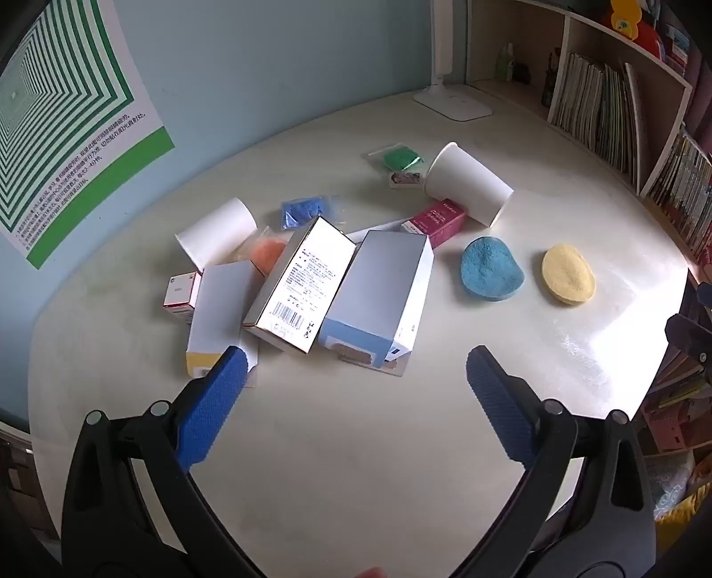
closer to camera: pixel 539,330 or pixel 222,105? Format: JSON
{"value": "pixel 539,330"}

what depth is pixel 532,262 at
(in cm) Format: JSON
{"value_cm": 25.7}

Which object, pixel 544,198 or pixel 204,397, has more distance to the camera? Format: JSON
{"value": "pixel 544,198"}

